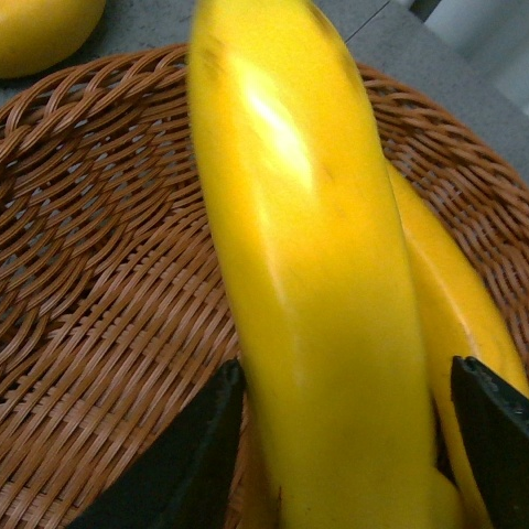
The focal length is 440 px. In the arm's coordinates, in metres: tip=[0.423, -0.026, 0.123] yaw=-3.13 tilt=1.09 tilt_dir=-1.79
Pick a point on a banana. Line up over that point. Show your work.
Banana: pixel (297, 277)
Spot straight below the gripper: (331, 368)
Offset right in the picture ≈ -0.018 m
Offset up in the picture ≈ 0.010 m
Picture right, in the arm's axes = (cos(yaw), sin(yaw)) = (cos(-3.13), sin(-3.13)) = (-1.000, -0.012)
Picture up, in the arm's axes = (-sin(yaw), cos(yaw)) = (0.012, -1.000)
Move = offset right × picture right + offset up × picture up = -0.018 × (-1.000, -0.012) + 0.010 × (0.012, -1.000) = (0.018, -0.010) m
New position = tip + move = (0.423, -0.026) + (0.018, -0.010) = (0.441, -0.036) m
Length of the move = √(0.018² + (-0.010)²) = 0.021 m
Lined up to begin with (within 0.02 m)? 0.021 ≥ 0.02, so no
